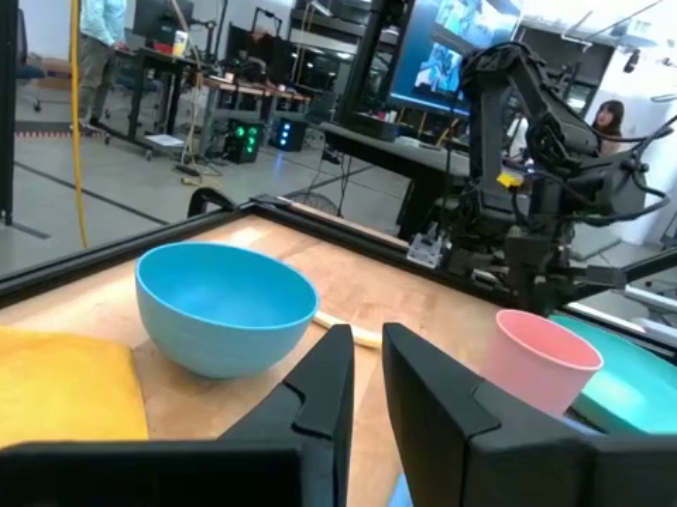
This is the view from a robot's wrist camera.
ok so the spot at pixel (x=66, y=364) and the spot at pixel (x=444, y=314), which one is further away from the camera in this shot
The spot at pixel (x=444, y=314), by depth.
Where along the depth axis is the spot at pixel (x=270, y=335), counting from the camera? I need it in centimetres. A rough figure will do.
It's roughly 34 centimeters from the lens.
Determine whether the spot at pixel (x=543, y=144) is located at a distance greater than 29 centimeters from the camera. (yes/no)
Yes.
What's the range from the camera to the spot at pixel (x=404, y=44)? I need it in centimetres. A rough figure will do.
About 125 centimeters from the camera.
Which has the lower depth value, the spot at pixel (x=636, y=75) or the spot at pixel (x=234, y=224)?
The spot at pixel (x=234, y=224), it seems.
